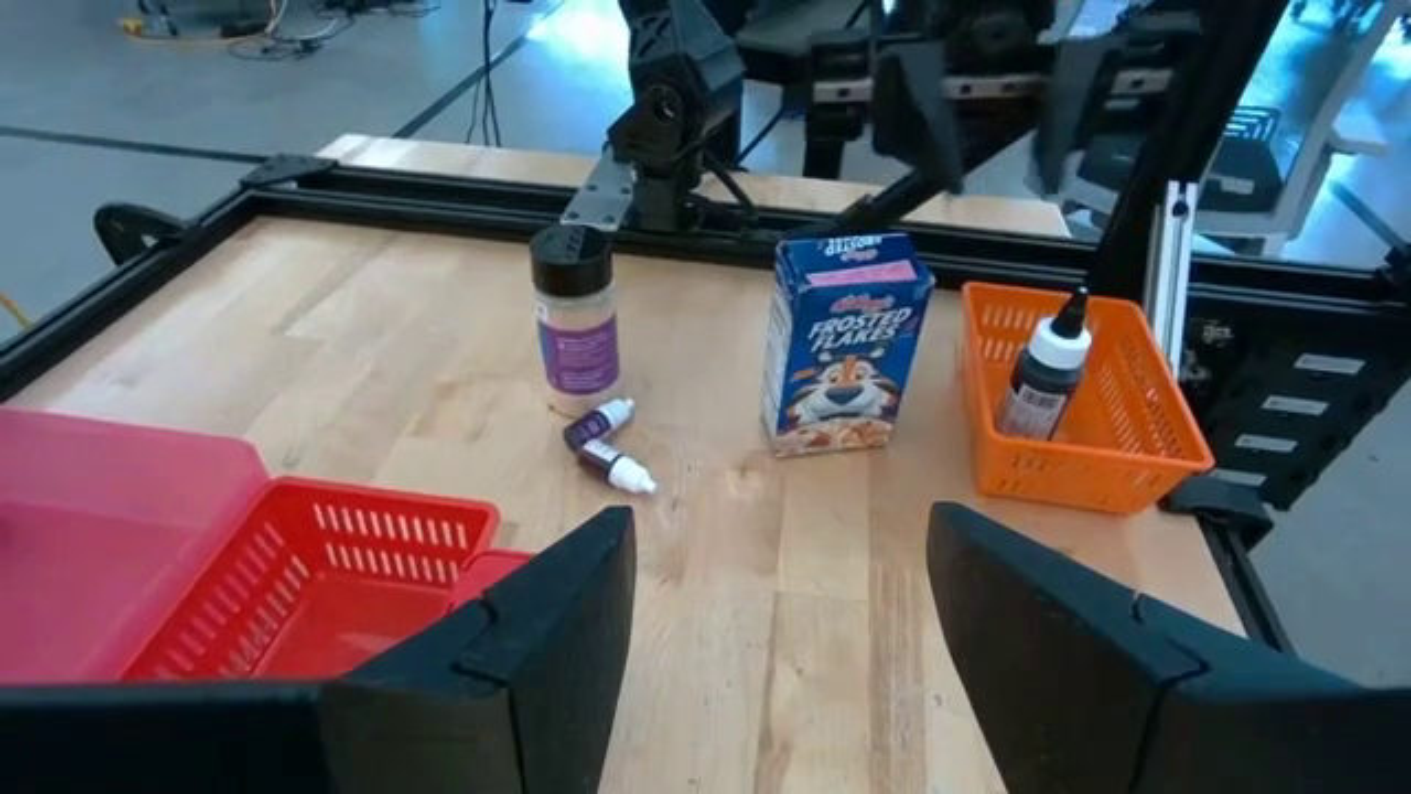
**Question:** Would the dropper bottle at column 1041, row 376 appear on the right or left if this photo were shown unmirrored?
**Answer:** right

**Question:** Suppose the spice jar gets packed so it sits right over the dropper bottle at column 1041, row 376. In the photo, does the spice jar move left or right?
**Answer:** right

